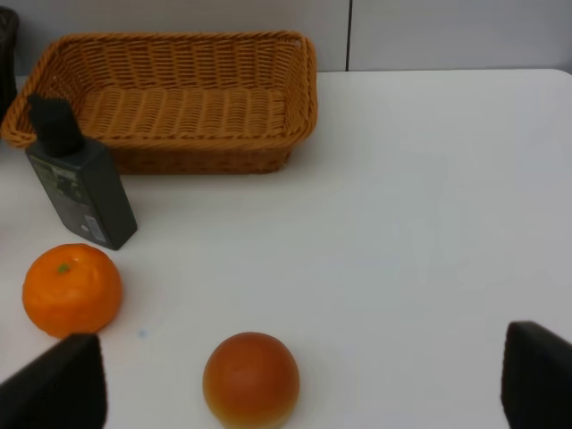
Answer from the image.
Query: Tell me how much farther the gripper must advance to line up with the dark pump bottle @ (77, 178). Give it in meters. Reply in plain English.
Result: The along-axis distance from the fingertips to the dark pump bottle @ (77, 178) works out to 0.303 m.
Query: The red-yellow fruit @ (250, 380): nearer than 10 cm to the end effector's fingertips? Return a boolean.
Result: false
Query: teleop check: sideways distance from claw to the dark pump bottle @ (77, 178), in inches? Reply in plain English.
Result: For the fingers to line up with the dark pump bottle @ (77, 178), the hand should shift 6.5 in to the left.
